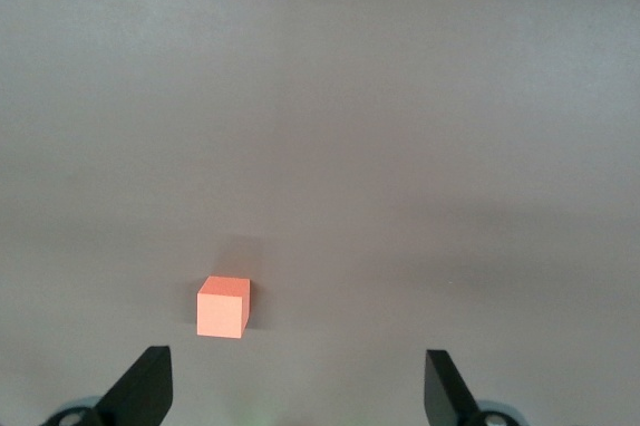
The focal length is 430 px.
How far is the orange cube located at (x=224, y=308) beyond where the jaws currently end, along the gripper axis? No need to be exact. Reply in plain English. Ignoring sideways offset, the orange cube located at (x=224, y=308) is ahead of the fingertips along the gripper's axis by 40 centimetres.
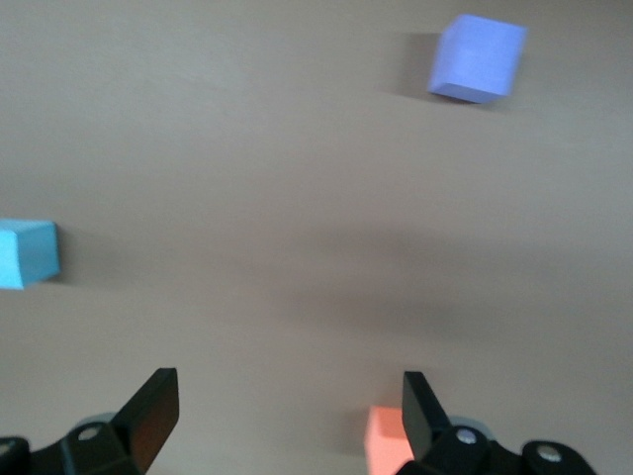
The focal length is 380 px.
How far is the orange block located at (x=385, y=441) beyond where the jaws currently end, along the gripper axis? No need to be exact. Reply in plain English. Ignoring sideways offset, the orange block located at (x=385, y=441) is ahead of the fingertips along the gripper's axis by 26 centimetres.
